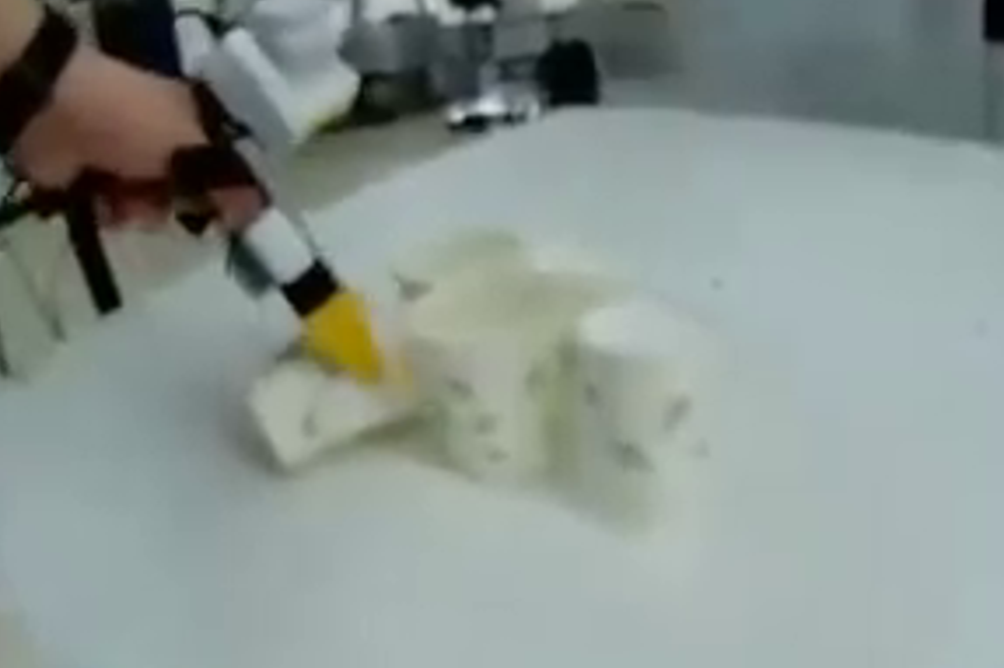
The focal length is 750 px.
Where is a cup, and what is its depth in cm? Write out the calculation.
Location: (638, 442)
Edge pixels: (638, 302), (638, 522)
Size in the image = 522 - 302 = 220 px
True size ≈ 9.5 cm
Distance = focal length · true size / size in the image = 750 · 9.5 / 220 = 32.4 cm
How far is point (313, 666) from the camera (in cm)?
26.6
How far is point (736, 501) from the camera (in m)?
0.326
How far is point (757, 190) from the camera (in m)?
0.724
